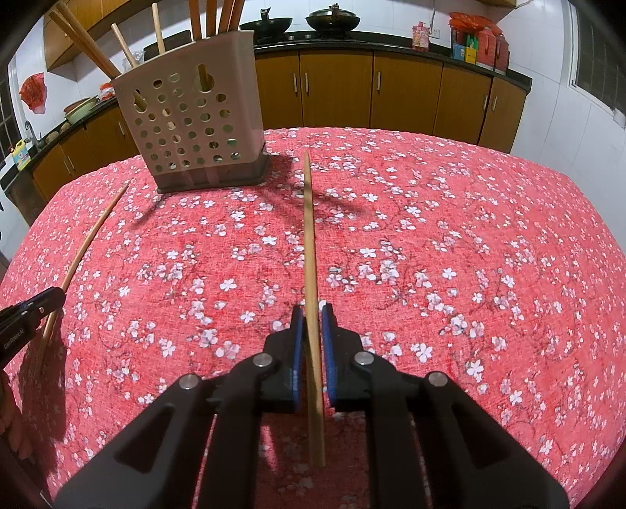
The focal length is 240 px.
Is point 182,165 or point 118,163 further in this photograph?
point 118,163

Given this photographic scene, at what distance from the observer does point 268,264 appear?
157 millimetres

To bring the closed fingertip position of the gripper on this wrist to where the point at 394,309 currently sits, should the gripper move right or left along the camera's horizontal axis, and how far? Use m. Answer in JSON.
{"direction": "right", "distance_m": 0.047}

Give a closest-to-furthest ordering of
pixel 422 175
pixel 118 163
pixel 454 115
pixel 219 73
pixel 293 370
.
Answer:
pixel 293 370 → pixel 219 73 → pixel 422 175 → pixel 118 163 → pixel 454 115

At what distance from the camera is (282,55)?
0.885 meters

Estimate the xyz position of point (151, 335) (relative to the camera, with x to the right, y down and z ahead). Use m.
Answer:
(-0.104, 0.052, 0.123)

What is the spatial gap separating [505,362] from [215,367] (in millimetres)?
171

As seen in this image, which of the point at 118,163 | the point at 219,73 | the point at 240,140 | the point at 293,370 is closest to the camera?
the point at 293,370

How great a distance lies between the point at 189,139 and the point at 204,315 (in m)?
0.156

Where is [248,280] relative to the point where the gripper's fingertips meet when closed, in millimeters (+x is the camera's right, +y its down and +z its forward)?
(-42, -21, 20)

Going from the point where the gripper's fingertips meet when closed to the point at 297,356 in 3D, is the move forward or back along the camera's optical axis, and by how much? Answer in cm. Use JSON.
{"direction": "back", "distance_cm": 4.9}

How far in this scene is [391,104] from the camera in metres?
1.108

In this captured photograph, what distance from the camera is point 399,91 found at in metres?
1.045

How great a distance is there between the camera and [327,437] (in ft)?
0.295

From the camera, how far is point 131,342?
119 mm

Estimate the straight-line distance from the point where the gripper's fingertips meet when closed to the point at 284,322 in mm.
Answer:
17

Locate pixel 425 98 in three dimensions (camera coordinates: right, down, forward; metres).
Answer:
(0.655, -0.904, 1.055)

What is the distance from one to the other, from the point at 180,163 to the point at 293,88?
3.757ft

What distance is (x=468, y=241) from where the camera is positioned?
0.164 meters

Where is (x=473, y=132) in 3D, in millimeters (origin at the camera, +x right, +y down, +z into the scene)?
(1079, -821, 1185)

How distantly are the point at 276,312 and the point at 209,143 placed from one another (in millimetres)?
159

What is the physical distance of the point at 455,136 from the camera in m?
1.230

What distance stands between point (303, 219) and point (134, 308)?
146 mm

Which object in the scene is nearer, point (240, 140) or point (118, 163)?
point (240, 140)

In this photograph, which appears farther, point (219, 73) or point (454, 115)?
point (454, 115)

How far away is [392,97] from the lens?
1.076 metres

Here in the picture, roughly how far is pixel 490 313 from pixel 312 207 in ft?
0.510
